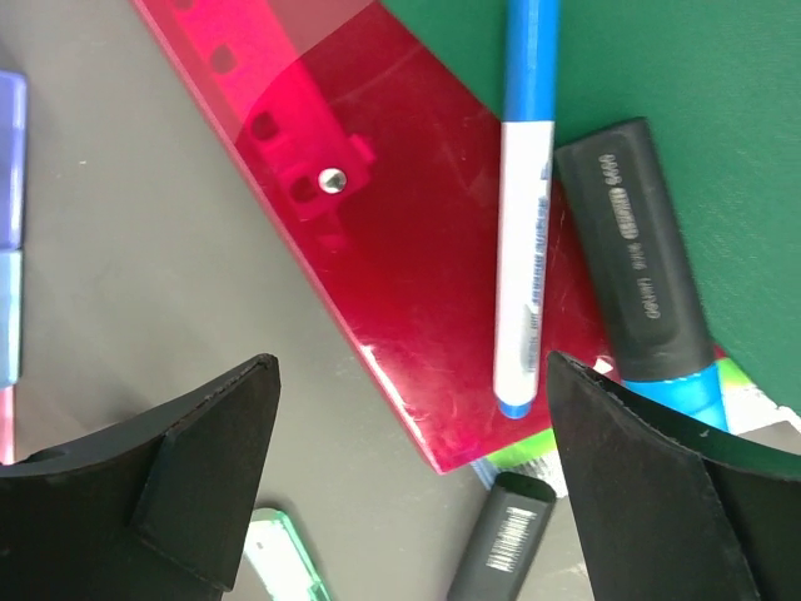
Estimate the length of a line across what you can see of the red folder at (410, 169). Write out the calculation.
Actual span: about 7.8 cm
Endpoints: (291, 245), (494, 116)
Apparent span = sqrt((494 - 291)^2 + (245 - 116)^2) = 241 px
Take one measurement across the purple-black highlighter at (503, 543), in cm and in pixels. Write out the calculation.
Actual span: about 2.4 cm
Endpoints: (472, 530), (533, 556)
Apparent span = sqrt((533 - 472)^2 + (556 - 530)^2) = 66 px
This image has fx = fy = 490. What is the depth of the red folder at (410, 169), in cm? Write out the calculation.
Depth = focal length * actual span / apparent span = 490 * 7.8 / 241 = 15.9 cm
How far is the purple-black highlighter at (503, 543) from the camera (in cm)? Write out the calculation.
Depth = focal length * actual span / apparent span = 490 * 2.4 / 66 = 17.8 cm
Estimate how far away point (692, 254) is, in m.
0.14
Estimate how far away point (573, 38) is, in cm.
12.5
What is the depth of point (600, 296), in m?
0.14
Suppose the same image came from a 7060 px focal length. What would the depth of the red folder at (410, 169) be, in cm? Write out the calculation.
Depth = focal length * actual span / apparent span = 7060 * 7.8 / 241 = 228.5 cm
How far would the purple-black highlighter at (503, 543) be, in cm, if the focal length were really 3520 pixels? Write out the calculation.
Depth = focal length * actual span / apparent span = 3520 * 2.4 / 66 = 128.0 cm
